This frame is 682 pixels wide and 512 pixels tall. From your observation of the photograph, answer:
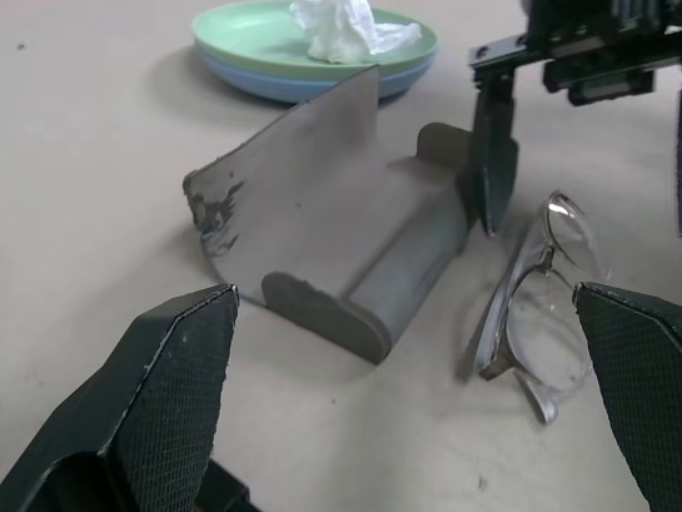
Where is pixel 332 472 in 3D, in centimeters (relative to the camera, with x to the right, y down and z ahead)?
(-0.3, 6.7, 15.1)

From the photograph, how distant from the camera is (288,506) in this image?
0.14 m

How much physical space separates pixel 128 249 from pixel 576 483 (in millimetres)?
199

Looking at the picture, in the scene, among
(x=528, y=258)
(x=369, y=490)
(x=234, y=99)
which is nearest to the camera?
(x=369, y=490)

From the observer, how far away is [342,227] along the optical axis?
0.788 ft

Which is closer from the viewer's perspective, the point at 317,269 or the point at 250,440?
the point at 250,440

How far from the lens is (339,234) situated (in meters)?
0.24

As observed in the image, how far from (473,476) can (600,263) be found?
12.4 centimetres

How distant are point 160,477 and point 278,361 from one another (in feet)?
0.38

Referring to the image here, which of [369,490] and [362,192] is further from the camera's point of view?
[362,192]

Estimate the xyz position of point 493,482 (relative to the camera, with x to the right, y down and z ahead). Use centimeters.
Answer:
(4.7, 7.0, 14.9)

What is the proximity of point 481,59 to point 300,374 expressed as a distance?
15.9 cm

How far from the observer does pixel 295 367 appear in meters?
0.18

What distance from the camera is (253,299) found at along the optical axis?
0.20m

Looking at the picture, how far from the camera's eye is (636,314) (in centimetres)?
7.8

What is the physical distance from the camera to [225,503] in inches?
5.45

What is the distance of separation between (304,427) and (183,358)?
0.321 feet

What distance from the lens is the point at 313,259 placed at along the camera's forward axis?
22.3 cm

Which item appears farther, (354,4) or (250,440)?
(354,4)

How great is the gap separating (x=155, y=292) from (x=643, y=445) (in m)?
0.18

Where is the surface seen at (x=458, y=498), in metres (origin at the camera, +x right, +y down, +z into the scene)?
(0.035, 0.073, 0.145)

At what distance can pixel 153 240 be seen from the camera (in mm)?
229

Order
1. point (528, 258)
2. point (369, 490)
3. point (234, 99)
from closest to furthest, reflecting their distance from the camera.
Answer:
point (369, 490), point (528, 258), point (234, 99)
